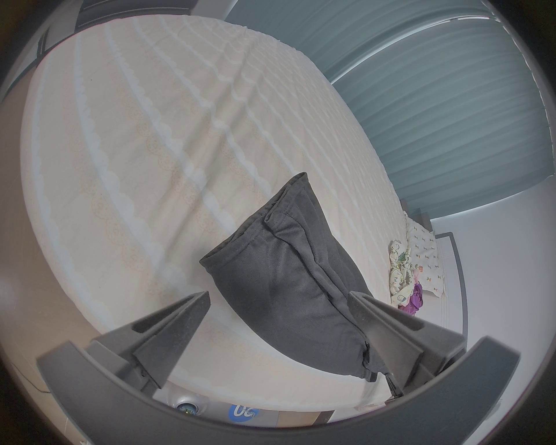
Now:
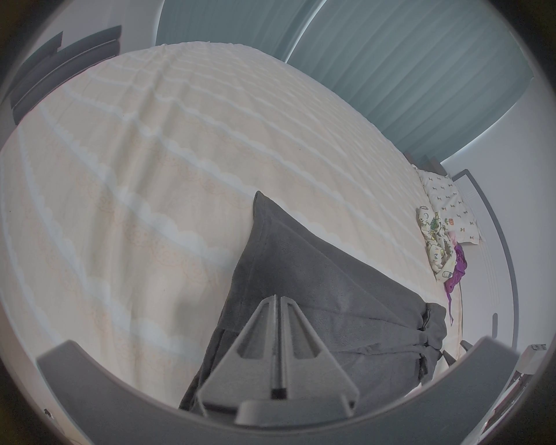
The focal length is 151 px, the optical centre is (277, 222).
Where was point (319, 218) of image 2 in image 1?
[319, 197]
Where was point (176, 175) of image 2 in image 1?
[250, 131]
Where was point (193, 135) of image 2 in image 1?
[262, 114]
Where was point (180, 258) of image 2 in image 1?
[243, 173]
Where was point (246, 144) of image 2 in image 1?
[290, 135]
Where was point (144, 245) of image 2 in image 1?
[224, 156]
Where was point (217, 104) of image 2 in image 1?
[279, 100]
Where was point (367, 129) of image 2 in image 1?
[375, 165]
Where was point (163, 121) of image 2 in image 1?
[246, 95]
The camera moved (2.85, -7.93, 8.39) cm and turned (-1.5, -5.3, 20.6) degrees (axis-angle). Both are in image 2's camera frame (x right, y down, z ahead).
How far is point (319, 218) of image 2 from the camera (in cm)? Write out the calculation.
Same point in image 1: (319, 197)
Lens distortion: small
Without the rotation = (319, 197) rotated by (1.5, 5.3, -20.6) degrees = (322, 176)
Parallax in y = 176 − 218 = -42 px
Pixels from centre = 176 − 222 = -46 px
Depth = (focal length × move down − pixels from centre × move ahead) / parallax = (151 × (-7.93) − (-46) × 8.39) / (-42) = (-1197.43 − (-385.94)) / (-42) = -811.49 / (-42) = 19.3 cm
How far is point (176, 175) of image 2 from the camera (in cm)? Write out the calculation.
Same point in image 1: (250, 131)
Lens distortion: too large to triangulate
Depth ≈ 12.7 cm
